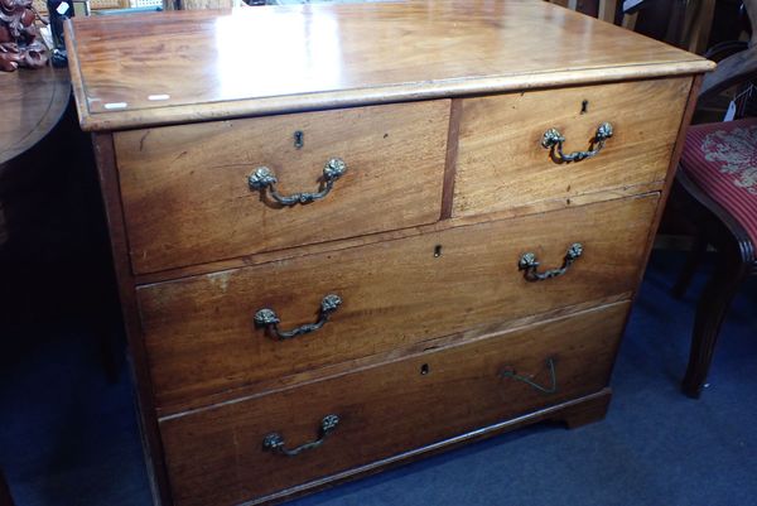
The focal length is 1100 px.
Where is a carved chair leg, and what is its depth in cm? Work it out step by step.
Location: (712, 318)
Edge pixels: (688, 395), (733, 250)
Span in the image = √((733 - 688)² + (395 - 250)²) = 152 px
Real span ≈ 31.1 cm
Distance = focal length × real span / span in the image = 1100 × 31.1 / 152 = 225.1 cm
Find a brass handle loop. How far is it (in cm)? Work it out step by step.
Location: (295, 198)
Edge pixels: (250, 188), (343, 174)
Span in the image = √((343 - 250)² + (188 - 174)²) = 94 px
Real span ≈ 14.1 cm
Distance = focal length × real span / span in the image = 1100 × 14.1 / 94 = 165.0 cm
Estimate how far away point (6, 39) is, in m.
2.148
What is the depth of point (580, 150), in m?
1.844
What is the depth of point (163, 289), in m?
1.658
